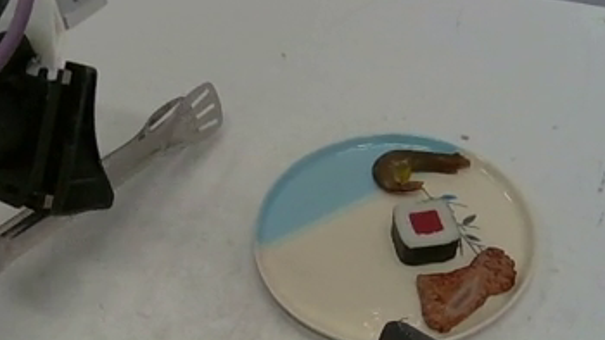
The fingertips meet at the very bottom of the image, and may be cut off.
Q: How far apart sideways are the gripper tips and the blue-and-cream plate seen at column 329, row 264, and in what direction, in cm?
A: Estimate: 9.7 cm right.
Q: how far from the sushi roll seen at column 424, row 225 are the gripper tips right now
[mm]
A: It measures 378 mm.
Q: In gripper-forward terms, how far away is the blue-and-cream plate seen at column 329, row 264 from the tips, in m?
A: I'd say 0.242 m.
